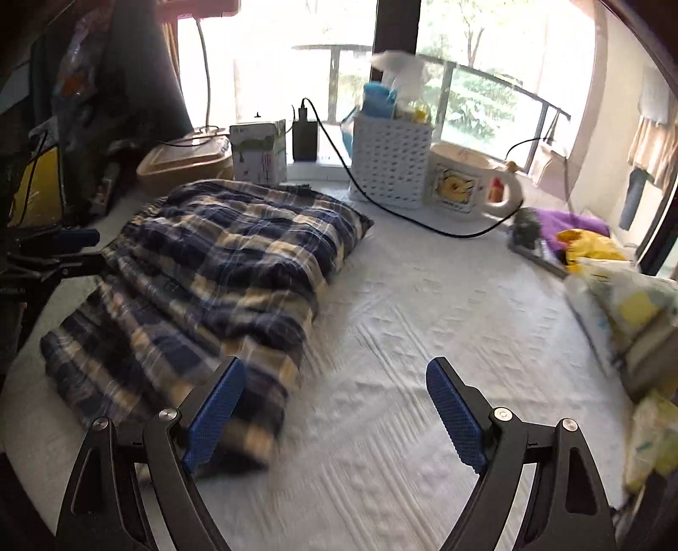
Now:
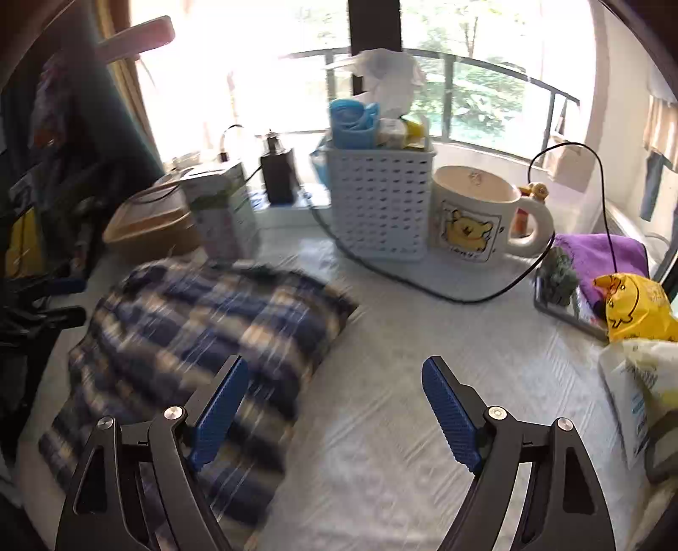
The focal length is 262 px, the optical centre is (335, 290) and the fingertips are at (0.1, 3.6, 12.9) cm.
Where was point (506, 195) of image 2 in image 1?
[485, 164]
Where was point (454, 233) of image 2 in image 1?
[444, 188]
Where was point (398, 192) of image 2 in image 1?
[406, 152]
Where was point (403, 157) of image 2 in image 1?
[412, 127]
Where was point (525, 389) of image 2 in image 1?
[505, 295]
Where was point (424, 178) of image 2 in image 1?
[425, 144]
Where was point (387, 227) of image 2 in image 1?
[394, 179]
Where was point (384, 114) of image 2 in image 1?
[399, 98]
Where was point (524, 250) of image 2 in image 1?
[498, 210]
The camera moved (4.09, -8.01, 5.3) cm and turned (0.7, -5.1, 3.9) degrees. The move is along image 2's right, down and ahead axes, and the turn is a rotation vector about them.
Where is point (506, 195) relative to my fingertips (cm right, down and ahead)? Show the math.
Match in image 1: (485, 164)
Lens distortion: too large to triangulate
Estimated depth ≈ 21.1 cm
Right of the camera ≈ 17.4 cm
Down from the camera ≈ -9.7 cm
From the fingertips = (right, down, depth) - fingertips = (17.4, -9.7, 21.1) - (0.1, 3.6, 12.9) = (17.3, -13.3, 8.2) cm
Between the fingers? no
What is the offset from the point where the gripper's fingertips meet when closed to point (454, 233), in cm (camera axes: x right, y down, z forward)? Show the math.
Match in image 1: (444, 188)
Lens distortion: too large to triangulate
Estimated depth ≈ 21.8 cm
Right of the camera ≈ 10.9 cm
Down from the camera ≈ -5.2 cm
From the fingertips = (right, down, depth) - fingertips = (10.9, -5.2, 21.8) - (0.1, 3.6, 12.9) = (10.8, -8.8, 8.9) cm
Between the fingers? no
